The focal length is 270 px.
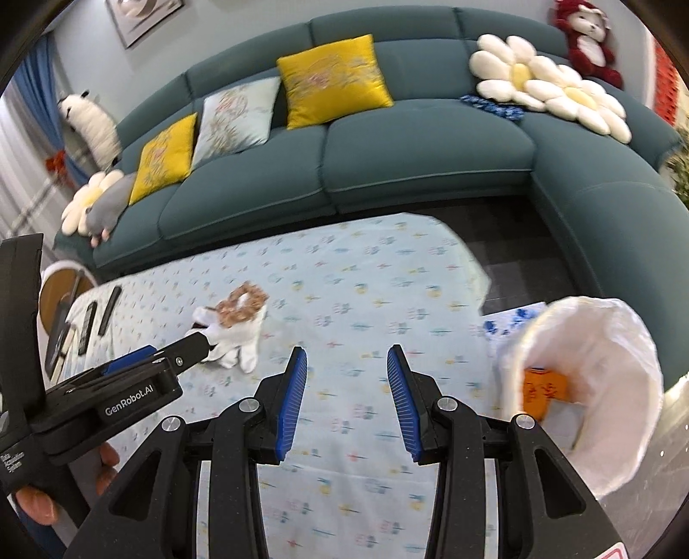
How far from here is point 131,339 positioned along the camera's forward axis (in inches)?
16.50

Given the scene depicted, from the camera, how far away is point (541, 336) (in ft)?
0.885

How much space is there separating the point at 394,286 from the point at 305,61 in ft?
3.554

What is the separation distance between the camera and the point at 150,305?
0.459m

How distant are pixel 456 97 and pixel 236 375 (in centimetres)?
128.2

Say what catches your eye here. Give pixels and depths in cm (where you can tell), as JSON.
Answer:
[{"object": "orange wrapper", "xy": [545, 389], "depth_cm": 32.5}, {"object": "white-lined waste bin", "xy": [603, 344]}]

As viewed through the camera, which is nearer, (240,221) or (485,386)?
(485,386)

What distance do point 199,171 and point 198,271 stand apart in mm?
742

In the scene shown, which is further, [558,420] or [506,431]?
[558,420]

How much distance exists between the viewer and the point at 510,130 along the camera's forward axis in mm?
637

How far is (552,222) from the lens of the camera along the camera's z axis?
600 millimetres

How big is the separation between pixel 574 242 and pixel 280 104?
1209 mm

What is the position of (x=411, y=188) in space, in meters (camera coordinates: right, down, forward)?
(0.197, -0.303, 0.743)

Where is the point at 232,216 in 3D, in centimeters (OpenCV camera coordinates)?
(-38.5, -24.8, 82.8)

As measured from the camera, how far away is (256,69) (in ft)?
3.027

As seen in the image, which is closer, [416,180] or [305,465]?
[305,465]

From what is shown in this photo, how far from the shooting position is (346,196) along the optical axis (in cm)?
77.9

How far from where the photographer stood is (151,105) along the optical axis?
3.165 feet
